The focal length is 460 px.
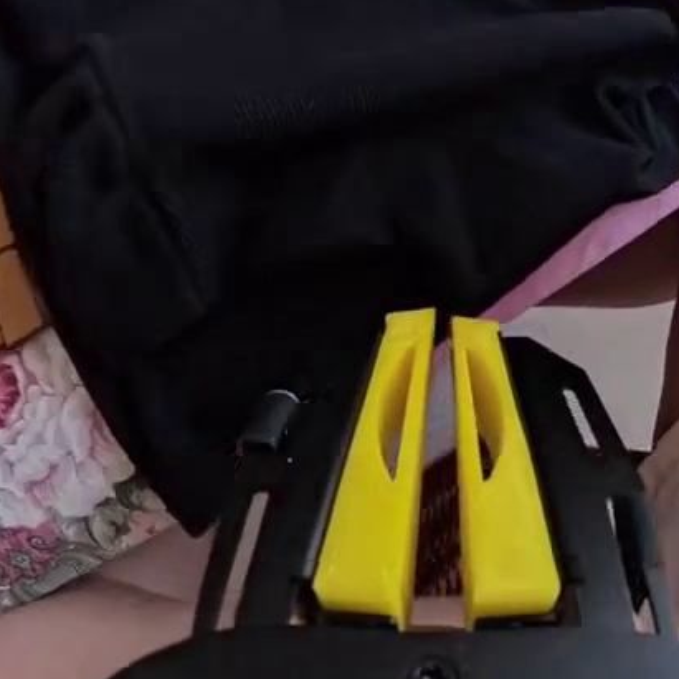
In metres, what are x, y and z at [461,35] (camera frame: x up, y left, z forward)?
(0.150, -0.053, 0.194)

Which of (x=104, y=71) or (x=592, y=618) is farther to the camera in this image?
(x=104, y=71)

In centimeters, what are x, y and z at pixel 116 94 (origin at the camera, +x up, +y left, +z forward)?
(9.4, 9.5, 16.5)

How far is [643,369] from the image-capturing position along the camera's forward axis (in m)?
0.83

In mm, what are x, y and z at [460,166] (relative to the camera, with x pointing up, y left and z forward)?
(83, -55, 208)

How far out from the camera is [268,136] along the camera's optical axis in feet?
0.59

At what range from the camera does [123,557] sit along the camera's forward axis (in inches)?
8.16

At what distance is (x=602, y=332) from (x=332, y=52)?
32.39 inches

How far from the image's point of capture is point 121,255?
0.551 feet

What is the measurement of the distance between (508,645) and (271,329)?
0.16m

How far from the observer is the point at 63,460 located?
0.594 ft

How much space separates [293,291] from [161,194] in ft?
0.21

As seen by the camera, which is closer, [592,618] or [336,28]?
[592,618]

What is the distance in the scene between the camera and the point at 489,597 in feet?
0.19

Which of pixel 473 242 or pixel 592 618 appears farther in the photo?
pixel 473 242

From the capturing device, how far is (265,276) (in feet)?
0.62

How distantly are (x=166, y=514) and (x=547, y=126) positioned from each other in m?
0.27

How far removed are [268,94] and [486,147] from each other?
108 millimetres

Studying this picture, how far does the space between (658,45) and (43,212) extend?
34.6 cm

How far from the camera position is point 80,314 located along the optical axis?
171 mm

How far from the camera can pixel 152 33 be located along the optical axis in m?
0.17
